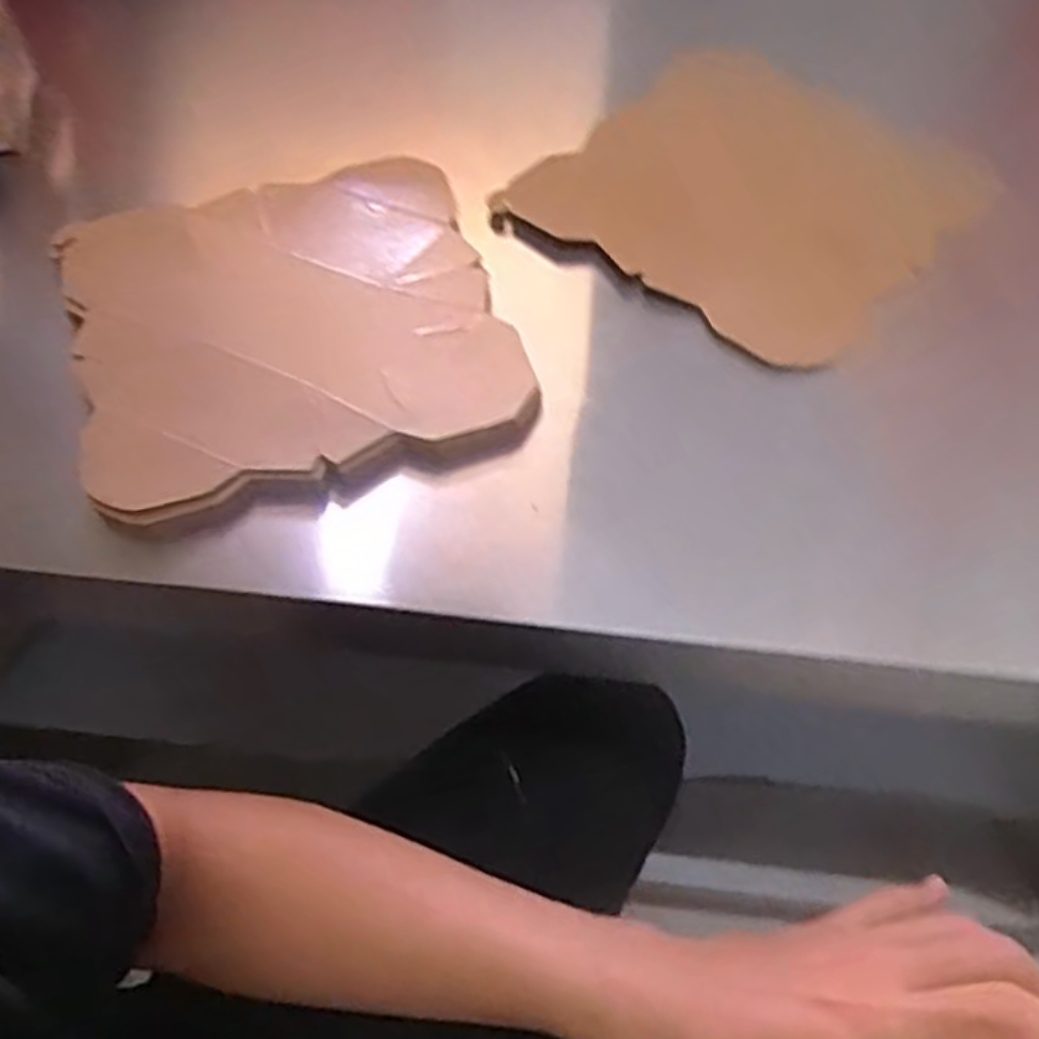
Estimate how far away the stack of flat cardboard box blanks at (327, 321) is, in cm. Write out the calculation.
Edge pixels: (80, 456), (526, 350)
Real size ≈ 27.7 cm
Apparent size = √((526 − 80)² + (456 − 350)²) = 458 px
Focal length ≈ 980 px
Distance = focal length × real size ÷ apparent size = 980 × 27.7 ÷ 458 = 59.3 cm
